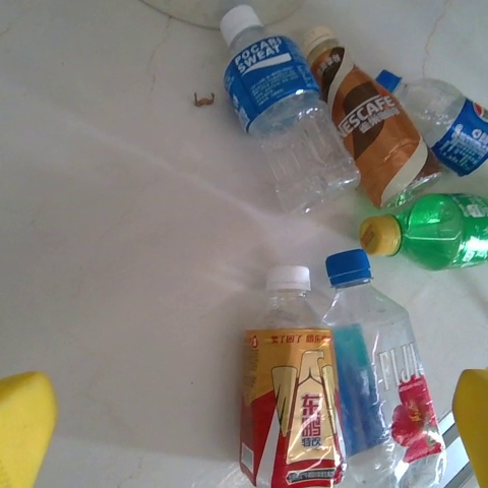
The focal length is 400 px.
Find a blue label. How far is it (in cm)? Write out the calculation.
Location: (269, 71)
Edge pixels: (231, 97), (303, 57)
Span in pixels = √((303 - 231)² + (97 - 57)²) = 82 px
Actual span ≈ 5.8 cm
Distance = focal length · actual span / span in pixels = 400 · 5.8 / 82 = 28.3 cm
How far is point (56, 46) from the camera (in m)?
0.299
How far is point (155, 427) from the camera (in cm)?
25.7
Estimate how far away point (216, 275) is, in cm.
29.2
